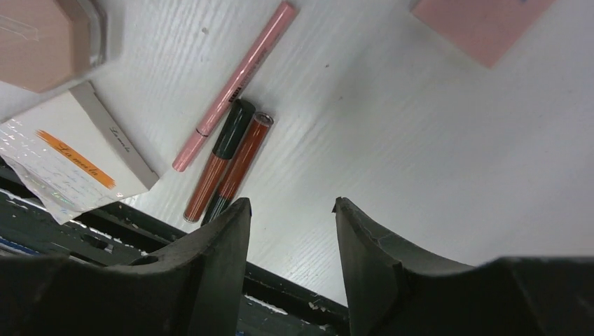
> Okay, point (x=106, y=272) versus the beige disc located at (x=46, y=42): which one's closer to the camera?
point (x=106, y=272)
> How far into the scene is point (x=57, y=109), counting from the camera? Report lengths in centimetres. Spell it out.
eighteen centimetres
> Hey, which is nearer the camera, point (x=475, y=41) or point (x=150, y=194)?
point (x=475, y=41)
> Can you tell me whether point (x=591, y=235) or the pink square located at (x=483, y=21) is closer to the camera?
the pink square located at (x=483, y=21)
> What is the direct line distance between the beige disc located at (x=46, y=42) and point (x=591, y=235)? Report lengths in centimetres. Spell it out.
thirty-seven centimetres
